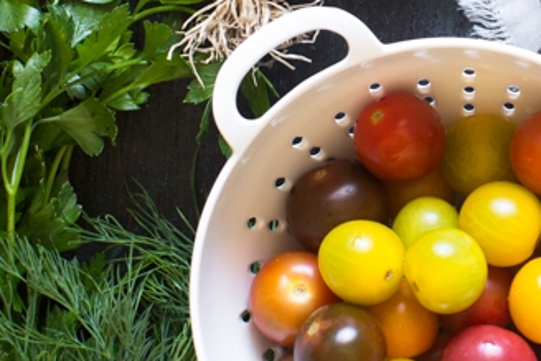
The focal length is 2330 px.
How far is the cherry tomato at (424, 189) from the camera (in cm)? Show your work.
Edges: (387, 206), (453, 190)
Physical size: about 2.2 cm
Apparent size = sqrt((453 - 387)^2 + (206 - 190)^2) = 68 px
Depth = focal length * physical size / apparent size = 2330 * 2.2 / 68 = 75.4 cm
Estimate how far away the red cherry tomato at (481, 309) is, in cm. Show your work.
Edges: (440, 321), (511, 321)
Physical size: about 2.2 cm
Apparent size = 511 - 440 = 71 px
Depth = focal length * physical size / apparent size = 2330 * 2.2 / 71 = 72.2 cm
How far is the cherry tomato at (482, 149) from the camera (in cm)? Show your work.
Edges: (470, 115), (470, 192)
Physical size: about 2.5 cm
Apparent size = 192 - 115 = 77 px
Depth = focal length * physical size / apparent size = 2330 * 2.5 / 77 = 75.6 cm
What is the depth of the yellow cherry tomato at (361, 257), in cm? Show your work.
Edges: (317, 261), (403, 261)
Physical size: about 2.7 cm
Apparent size = 403 - 317 = 86 px
Depth = focal length * physical size / apparent size = 2330 * 2.7 / 86 = 73.2 cm
